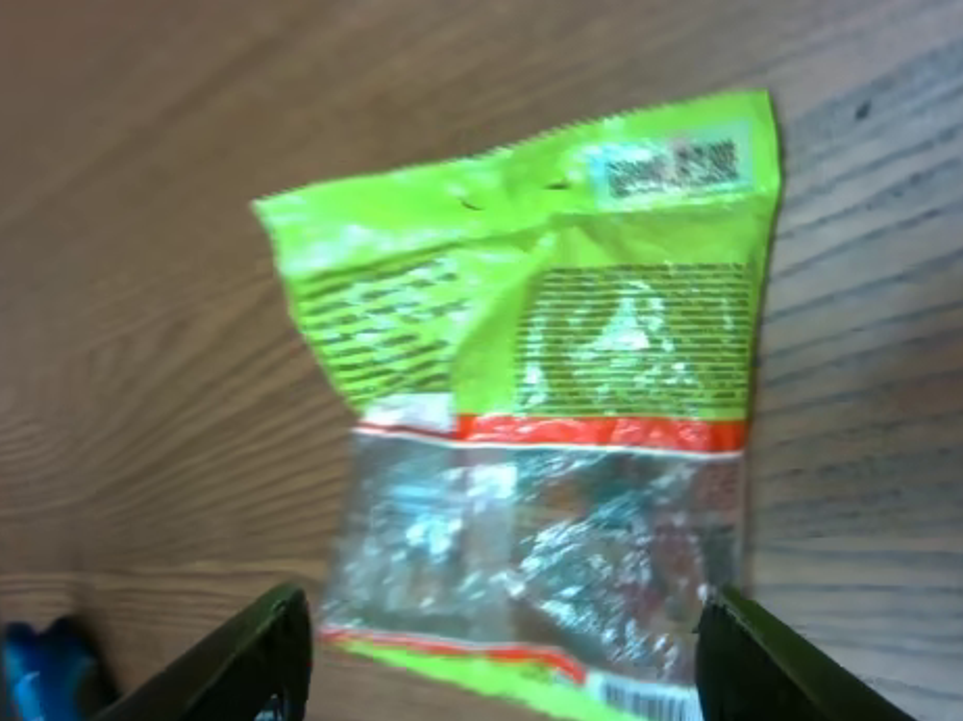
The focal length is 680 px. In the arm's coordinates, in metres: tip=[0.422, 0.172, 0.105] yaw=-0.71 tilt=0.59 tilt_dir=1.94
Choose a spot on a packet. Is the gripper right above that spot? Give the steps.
Packet: pixel (549, 396)
Spot straight below the gripper: (686, 457)
Offset right in the picture ≈ -0.035 m
Offset up in the picture ≈ 0.015 m
Picture right, in the arm's axes = (cos(yaw), sin(yaw)) = (cos(-0.71), sin(-0.71)) = (0.758, -0.652)
Picture up, in the arm's axes = (-sin(yaw), cos(yaw)) = (0.652, 0.758)
Move = offset right × picture right + offset up × picture up = -0.035 × (0.758, -0.652) + 0.015 × (0.652, 0.758) = (-0.017, 0.034) m
Target = tip + move = (0.422, 0.172) + (-0.017, 0.034) = (0.405, 0.206) m
Length of the move = √((-0.017)² + 0.034²) = 0.038 m
Lined up (within 0.02 m)? 0.038 ≥ 0.02, so no
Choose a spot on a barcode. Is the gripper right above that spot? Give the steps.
Barcode: pixel (649, 711)
Spot straight below the gripper: (686, 457)
Offset right in the picture ≈ -0.006 m
Offset up in the picture ≈ -0.074 m
Picture right, in the arm's axes = (cos(yaw), sin(yaw)) = (cos(-0.71), sin(-0.71)) = (0.758, -0.652)
Picture up, in the arm's axes = (-sin(yaw), cos(yaw)) = (0.652, 0.758)
Move = offset right × picture right + offset up × picture up = -0.006 × (0.758, -0.652) + (-0.074) × (0.652, 0.758) = (-0.053, -0.052) m
Target = tip + move = (0.422, 0.172) + (-0.053, -0.052) = (0.369, 0.120) m
Length of the move = √((-0.053)² + (-0.052)²) = 0.074 m
Lined up (within 0.02 m)? 0.074 ≥ 0.02, so no
